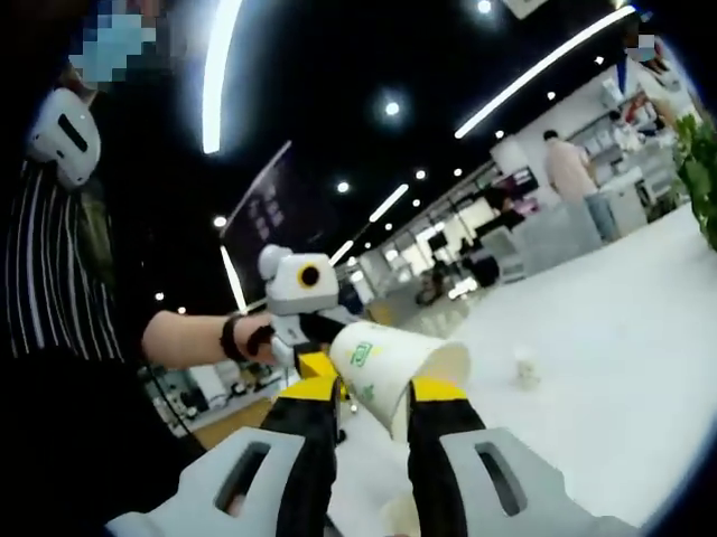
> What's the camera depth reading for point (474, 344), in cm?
72
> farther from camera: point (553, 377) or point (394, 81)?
point (394, 81)
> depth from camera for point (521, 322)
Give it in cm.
64
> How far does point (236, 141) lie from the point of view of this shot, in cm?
191
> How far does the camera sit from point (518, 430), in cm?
27
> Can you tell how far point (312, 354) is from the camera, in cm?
18
